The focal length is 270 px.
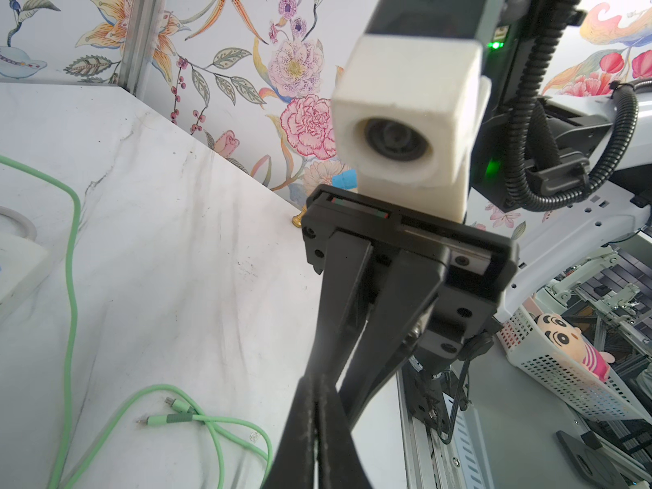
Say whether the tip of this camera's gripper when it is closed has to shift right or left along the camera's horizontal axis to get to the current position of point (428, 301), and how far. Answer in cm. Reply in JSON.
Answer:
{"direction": "right", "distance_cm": 4.1}

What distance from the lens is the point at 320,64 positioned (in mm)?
582

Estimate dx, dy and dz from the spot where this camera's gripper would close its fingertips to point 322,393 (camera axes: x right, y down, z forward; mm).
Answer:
(2, -6, -12)

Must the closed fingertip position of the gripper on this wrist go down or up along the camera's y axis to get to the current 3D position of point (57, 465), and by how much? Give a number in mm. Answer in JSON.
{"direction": "down", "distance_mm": 83}

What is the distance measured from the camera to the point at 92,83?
556 mm

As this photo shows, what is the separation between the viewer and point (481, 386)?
535 millimetres

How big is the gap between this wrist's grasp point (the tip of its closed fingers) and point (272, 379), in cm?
22.9

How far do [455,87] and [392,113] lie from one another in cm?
1.3

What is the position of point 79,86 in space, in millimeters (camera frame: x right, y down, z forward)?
(-452, -271, 483)

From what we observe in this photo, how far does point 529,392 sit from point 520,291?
1.395 ft

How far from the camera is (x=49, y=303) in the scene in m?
0.23

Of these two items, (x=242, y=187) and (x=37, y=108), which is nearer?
(x=37, y=108)

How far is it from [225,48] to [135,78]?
0.756 ft

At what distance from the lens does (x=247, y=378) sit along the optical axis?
0.28 meters

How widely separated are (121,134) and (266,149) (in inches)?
11.80

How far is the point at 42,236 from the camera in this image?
26.4 cm

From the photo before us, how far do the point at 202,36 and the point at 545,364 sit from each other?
1.03 metres

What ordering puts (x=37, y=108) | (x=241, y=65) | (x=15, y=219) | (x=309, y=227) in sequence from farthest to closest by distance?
(x=241, y=65) → (x=37, y=108) → (x=15, y=219) → (x=309, y=227)

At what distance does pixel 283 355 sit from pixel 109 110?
0.52 m

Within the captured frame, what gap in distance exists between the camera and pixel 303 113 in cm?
62.7

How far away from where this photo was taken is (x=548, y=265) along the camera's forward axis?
0.34 meters

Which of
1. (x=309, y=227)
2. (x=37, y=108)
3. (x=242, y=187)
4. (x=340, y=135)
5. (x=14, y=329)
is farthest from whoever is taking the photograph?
(x=242, y=187)

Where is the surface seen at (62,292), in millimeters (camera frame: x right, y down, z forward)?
(-237, 40, 241)

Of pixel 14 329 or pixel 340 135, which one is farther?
pixel 14 329

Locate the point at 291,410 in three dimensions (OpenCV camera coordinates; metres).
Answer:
(-0.010, 0.043, 0.077)

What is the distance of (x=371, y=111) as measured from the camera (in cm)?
6.2
